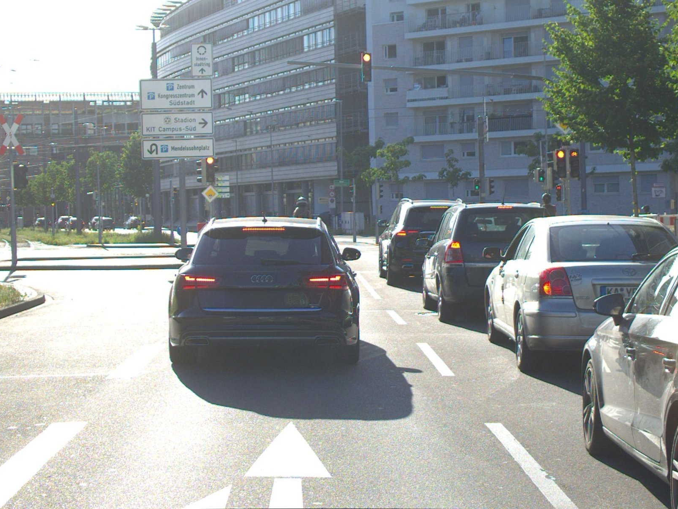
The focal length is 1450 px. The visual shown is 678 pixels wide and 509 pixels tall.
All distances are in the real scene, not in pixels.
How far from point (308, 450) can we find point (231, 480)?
1.10 metres

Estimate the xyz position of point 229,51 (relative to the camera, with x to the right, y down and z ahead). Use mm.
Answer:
(-2964, -5470, 39268)

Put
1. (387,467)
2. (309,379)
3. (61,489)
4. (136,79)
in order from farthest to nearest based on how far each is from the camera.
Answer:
(136,79) > (309,379) > (387,467) > (61,489)

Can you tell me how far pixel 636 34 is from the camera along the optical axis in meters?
31.2

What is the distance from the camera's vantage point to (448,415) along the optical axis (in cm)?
1062

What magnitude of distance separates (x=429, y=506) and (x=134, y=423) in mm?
3147

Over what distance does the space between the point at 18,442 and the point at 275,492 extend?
238cm

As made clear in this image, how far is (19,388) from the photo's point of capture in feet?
40.8

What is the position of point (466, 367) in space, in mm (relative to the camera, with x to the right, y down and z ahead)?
(1215, 1066, 13813)

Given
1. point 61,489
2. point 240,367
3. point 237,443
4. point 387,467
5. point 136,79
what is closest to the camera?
point 61,489

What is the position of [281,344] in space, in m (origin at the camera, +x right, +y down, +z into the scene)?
(-0.51, 0.80, 12.98)

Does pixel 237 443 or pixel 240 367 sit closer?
pixel 237 443

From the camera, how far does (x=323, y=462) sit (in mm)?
8619

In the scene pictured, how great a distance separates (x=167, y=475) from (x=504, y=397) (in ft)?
13.7

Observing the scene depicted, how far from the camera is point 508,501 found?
765 centimetres

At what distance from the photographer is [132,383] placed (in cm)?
1242

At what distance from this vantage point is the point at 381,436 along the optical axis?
9.63 metres

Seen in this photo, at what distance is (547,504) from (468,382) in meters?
5.20

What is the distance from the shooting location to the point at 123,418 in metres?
10.3

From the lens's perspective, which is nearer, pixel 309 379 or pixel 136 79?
pixel 309 379

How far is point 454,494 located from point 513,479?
1.99 ft

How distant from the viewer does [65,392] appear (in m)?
12.0

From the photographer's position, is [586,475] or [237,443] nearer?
[586,475]
